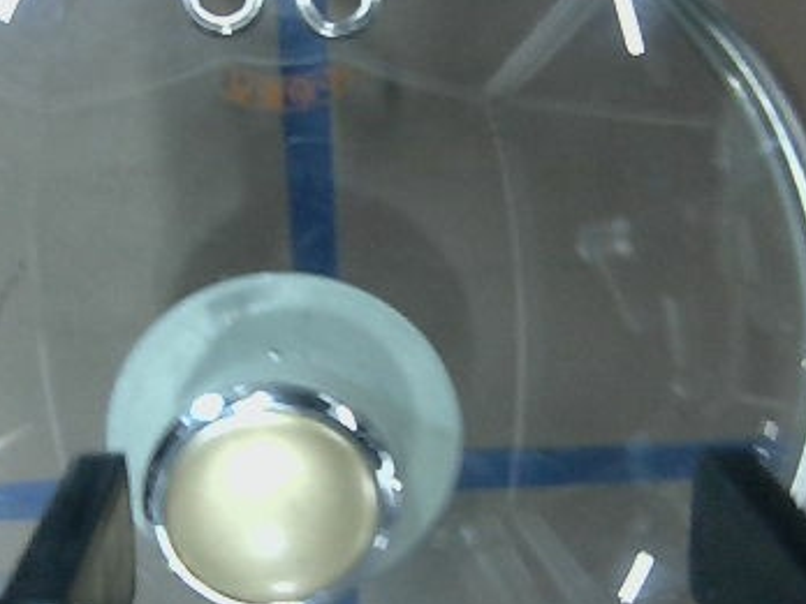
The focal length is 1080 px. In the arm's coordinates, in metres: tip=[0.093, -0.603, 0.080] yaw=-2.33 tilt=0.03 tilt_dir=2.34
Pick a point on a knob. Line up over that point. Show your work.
Knob: at (267, 494)
Going straight down, the gripper lands at: (401, 393)
Error right in the picture ~ -0.023 m
Error up in the picture ~ -0.008 m
Picture right, in the arm's axes = (cos(yaw), sin(yaw)) = (cos(-2.33), sin(-2.33)) = (-0.688, -0.725)
Picture up, in the arm's axes = (-sin(yaw), cos(yaw)) = (0.725, -0.688)
Move = error right * picture right + error up * picture up = -0.023 * (-0.688, -0.725) + (-0.008) * (0.725, -0.688) = (0.010, 0.022) m
New position = tip + move = (0.093, -0.603) + (0.010, 0.022) = (0.103, -0.581) m
Length of the move = sqrt(0.010**2 + 0.022**2) = 0.024 m
Lined up before the move (within 0.02 m)? 0.024 >= 0.02, so no
